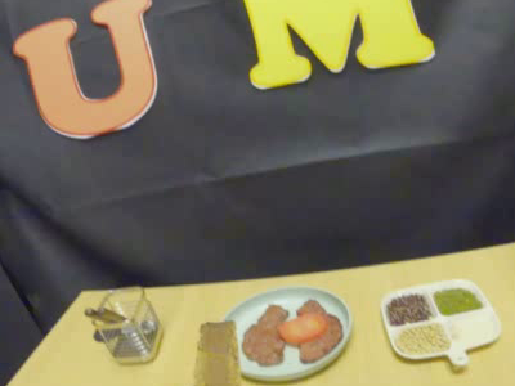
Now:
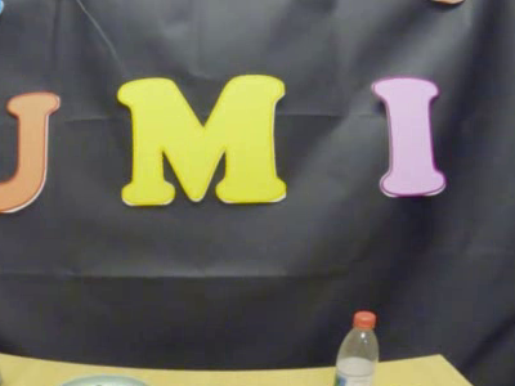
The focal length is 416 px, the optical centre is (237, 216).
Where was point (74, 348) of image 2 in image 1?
[231, 262]
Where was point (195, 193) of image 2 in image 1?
[334, 63]
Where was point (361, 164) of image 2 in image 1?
[505, 14]
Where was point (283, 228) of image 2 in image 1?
[439, 89]
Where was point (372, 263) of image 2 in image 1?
out of view
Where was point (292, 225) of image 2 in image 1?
[449, 85]
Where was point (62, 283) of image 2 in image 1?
[206, 192]
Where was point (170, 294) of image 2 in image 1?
[332, 183]
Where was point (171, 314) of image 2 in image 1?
[337, 206]
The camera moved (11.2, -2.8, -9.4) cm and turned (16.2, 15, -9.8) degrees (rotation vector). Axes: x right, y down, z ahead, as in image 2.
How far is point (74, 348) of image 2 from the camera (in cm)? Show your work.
Same point in image 1: (231, 262)
Lens distortion: too large to triangulate
Depth ≈ 87.8 cm
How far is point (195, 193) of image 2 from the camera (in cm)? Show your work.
Same point in image 1: (334, 63)
Lens distortion: too large to triangulate
Depth ≈ 88.0 cm
